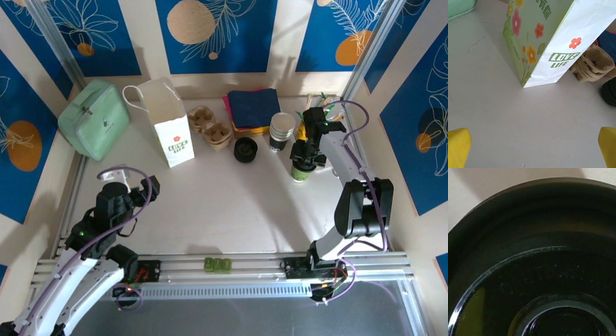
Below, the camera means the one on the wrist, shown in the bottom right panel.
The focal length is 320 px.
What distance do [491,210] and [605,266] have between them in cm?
3.5

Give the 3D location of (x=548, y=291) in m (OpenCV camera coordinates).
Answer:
(0.004, 0.010, 0.082)

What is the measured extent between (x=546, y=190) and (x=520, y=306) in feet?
0.104

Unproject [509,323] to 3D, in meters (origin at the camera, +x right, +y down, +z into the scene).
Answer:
(-0.006, 0.018, 0.086)

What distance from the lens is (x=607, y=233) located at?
0.076 meters

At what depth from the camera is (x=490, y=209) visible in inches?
3.52

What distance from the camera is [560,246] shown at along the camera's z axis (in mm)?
76

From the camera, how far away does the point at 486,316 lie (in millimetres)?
85

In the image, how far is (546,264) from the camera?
0.079 m

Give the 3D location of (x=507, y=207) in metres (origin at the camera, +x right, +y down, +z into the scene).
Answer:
(-0.007, -0.013, 0.089)

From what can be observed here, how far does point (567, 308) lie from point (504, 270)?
19 mm

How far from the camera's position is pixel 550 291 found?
8.2cm

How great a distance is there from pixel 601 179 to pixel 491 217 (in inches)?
4.77

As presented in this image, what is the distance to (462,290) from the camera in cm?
8.1

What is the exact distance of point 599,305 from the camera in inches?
3.16

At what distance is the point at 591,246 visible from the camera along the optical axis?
7.5cm

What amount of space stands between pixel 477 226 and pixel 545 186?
0.022 meters
